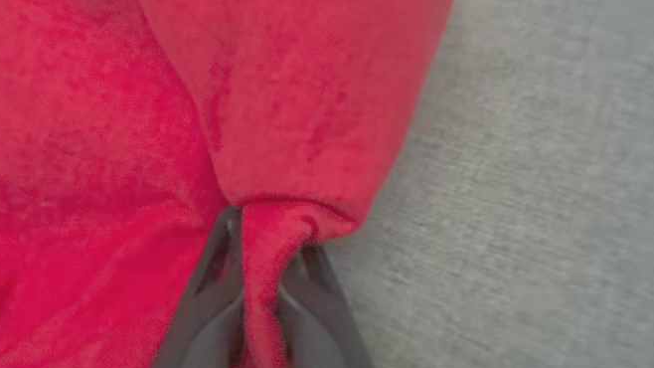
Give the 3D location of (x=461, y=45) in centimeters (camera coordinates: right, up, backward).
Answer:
(3.5, 3.7, -13.6)

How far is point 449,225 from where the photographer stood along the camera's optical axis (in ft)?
0.367

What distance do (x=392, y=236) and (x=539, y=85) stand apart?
54 millimetres

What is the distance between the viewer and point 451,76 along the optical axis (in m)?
0.131

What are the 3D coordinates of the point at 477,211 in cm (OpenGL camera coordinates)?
(3.2, -0.6, -11.2)

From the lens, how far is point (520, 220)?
0.110 meters

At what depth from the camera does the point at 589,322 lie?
0.326 feet

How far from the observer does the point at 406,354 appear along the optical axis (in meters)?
0.100

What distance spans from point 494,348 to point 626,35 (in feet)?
0.287

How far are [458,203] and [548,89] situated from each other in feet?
0.126

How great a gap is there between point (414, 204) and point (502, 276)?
0.076 feet

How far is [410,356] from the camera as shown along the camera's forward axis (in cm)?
10.0

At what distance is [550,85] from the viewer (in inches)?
4.98

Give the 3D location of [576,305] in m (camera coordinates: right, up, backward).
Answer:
(0.047, -0.023, -0.101)

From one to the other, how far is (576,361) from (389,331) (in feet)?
0.110

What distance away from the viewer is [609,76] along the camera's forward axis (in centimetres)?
12.6

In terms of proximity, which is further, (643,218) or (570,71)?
(570,71)

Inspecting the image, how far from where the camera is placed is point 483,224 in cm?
11.1

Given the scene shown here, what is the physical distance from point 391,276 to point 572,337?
0.113ft
